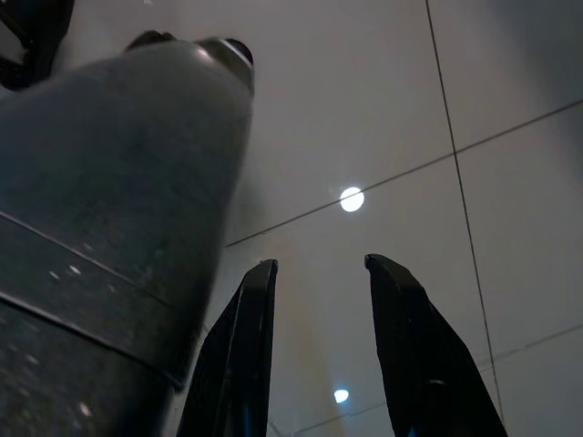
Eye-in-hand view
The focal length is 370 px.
The camera is separated from the spot at pixel (478, 166) by 687 mm.
The spot at pixel (301, 226) has a depth from the camera of 682 mm.
The spot at pixel (547, 356) lies at roughly 901 mm from the camera.
